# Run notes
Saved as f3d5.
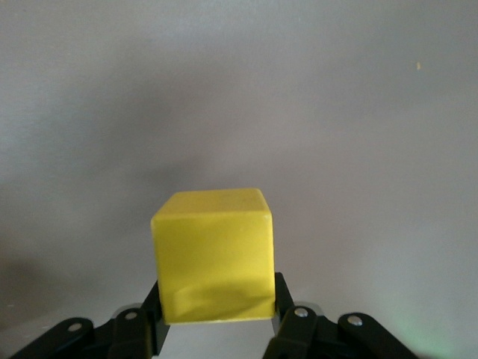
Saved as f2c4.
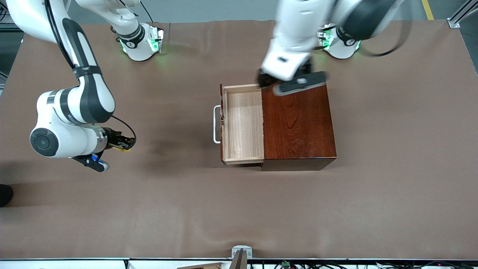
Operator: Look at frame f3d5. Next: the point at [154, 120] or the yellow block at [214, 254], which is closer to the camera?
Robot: yellow block at [214, 254]
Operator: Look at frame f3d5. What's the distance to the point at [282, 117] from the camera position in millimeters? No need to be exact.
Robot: 294
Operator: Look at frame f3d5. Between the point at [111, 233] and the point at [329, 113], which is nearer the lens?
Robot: point at [329, 113]
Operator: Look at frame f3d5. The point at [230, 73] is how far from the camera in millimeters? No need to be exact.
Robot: 270
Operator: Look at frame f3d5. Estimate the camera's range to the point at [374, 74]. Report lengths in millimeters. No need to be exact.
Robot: 282
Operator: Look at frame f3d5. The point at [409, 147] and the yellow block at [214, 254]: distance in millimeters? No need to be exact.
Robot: 296
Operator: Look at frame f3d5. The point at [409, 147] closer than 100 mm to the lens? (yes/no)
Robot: No.
